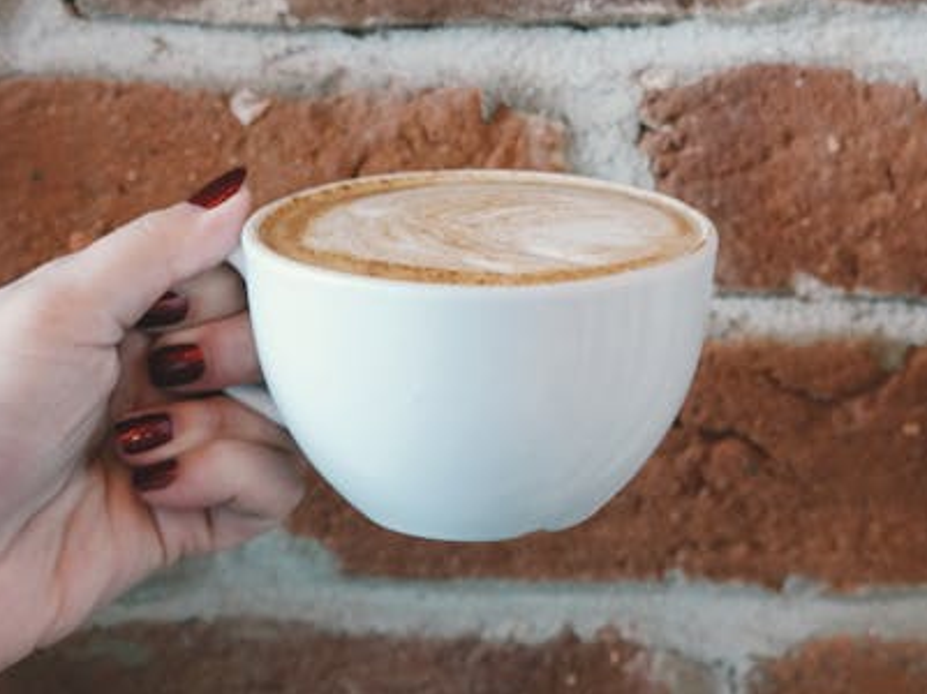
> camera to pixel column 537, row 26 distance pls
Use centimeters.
It's 71.4 cm away.
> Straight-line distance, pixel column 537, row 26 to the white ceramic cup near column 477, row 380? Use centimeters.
I get 17.3 cm.
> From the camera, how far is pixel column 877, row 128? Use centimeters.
70.8 cm or so.
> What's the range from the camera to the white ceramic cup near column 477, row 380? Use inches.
The camera is 22.2 in from the white ceramic cup near column 477, row 380.
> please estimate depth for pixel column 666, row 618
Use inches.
That's 29.3 in.
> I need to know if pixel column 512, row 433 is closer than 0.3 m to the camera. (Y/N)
N
